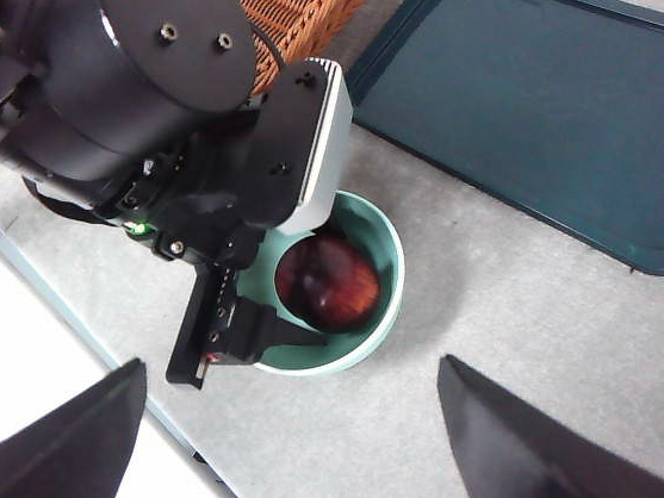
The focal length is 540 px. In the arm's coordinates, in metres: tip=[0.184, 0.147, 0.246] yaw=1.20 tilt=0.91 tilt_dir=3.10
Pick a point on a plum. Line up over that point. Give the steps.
Plum: at (328, 282)
Spot straight below the gripper: (438, 462)
Error right in the image ≈ -0.041 m
Error up in the image ≈ 0.090 m
Image right, in the arm's axes = (cos(yaw), sin(yaw)) = (cos(1.20), sin(1.20)) = (0.362, 0.932)
Image up, in the arm's axes = (-sin(yaw), cos(yaw)) = (-0.932, 0.362)
Move = error right × image right + error up × image up = -0.041 × (0.362, 0.932) + 0.090 × (-0.932, 0.362) = (-0.099, -0.006) m
Target = tip + move = (0.184, 0.147) + (-0.099, -0.006) = (0.085, 0.141) m
Length of the move = √((-0.099)² + (-0.006)²) = 0.099 m
Lined up to begin with (within 0.02 m)? 0.099 ≥ 0.02, so no
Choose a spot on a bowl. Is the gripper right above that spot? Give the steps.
Bowl: at (389, 282)
Spot straight below the gripper: (438, 462)
Error right in the image ≈ -0.011 m
Error up in the image ≈ 0.095 m
Image right, in the arm's axes = (cos(yaw), sin(yaw)) = (cos(1.20), sin(1.20)) = (0.362, 0.932)
Image up, in the arm's axes = (-sin(yaw), cos(yaw)) = (-0.932, 0.362)
Move = error right × image right + error up × image up = -0.011 × (0.362, 0.932) + 0.095 × (-0.932, 0.362) = (-0.093, 0.024) m
Target = tip + move = (0.184, 0.147) + (-0.093, 0.024) = (0.091, 0.171) m
Length of the move = √((-0.093)² + 0.024²) = 0.096 m
Lined up (within 0.02 m)? 0.096 ≥ 0.02, so no
